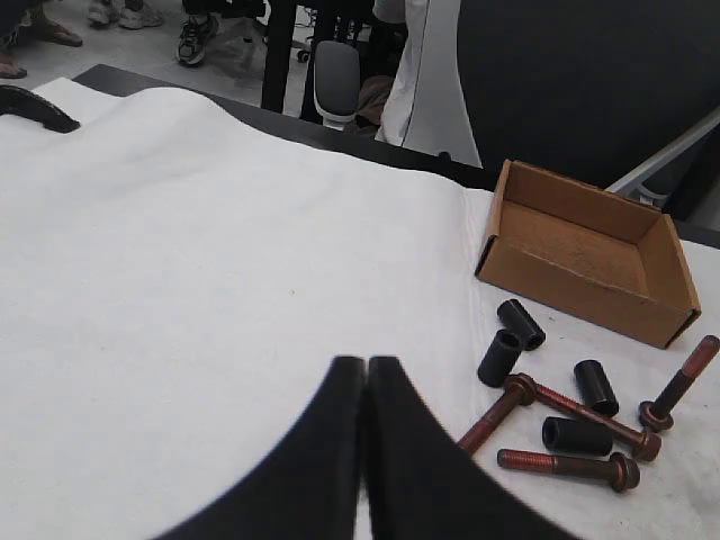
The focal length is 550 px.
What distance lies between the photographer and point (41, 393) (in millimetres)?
267

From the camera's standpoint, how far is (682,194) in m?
1.528

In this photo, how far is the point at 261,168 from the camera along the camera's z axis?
1.600 feet

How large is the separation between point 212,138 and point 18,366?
0.274 metres

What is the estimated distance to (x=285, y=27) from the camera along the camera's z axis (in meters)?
1.112

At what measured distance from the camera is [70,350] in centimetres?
29.0

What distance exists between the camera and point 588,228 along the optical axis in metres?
0.533

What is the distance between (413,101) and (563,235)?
30.7 centimetres

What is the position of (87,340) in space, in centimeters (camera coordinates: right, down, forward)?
(-14.5, 5.0, 29.7)

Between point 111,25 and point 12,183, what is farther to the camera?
point 111,25

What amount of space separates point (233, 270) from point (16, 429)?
6.01 inches

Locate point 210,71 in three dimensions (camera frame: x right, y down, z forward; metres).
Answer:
(-0.665, -0.775, 2.478)

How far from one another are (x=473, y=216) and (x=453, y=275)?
0.329 feet

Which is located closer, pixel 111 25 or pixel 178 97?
pixel 178 97

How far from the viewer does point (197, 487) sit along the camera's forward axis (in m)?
0.247

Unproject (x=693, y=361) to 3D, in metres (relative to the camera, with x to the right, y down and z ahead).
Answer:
(0.187, 0.065, 0.315)

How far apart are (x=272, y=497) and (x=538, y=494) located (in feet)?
0.851

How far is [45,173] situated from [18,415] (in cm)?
20.9

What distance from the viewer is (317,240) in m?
0.420

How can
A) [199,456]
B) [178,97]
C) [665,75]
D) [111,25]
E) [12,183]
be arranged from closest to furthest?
[199,456] < [12,183] < [178,97] < [665,75] < [111,25]

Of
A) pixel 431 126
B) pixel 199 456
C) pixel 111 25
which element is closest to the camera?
pixel 199 456

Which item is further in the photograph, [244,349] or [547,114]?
[547,114]

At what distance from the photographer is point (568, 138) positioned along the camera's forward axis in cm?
68.3
